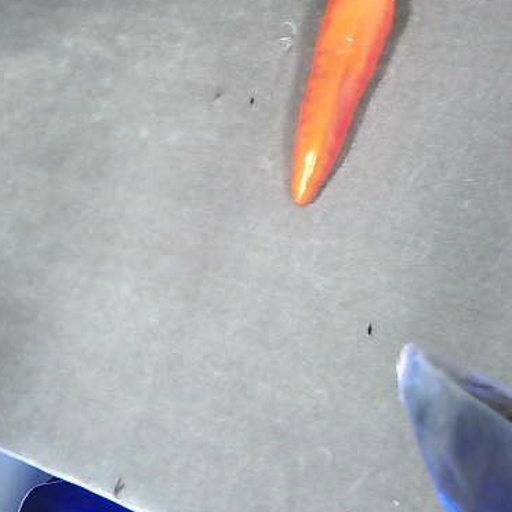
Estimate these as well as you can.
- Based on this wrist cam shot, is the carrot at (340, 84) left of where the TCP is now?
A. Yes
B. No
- B. No
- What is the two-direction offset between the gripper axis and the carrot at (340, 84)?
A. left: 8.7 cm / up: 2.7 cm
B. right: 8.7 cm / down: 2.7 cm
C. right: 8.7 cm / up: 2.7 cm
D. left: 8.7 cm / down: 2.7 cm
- C. right: 8.7 cm / up: 2.7 cm
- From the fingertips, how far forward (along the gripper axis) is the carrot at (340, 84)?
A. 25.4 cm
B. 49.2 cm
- A. 25.4 cm
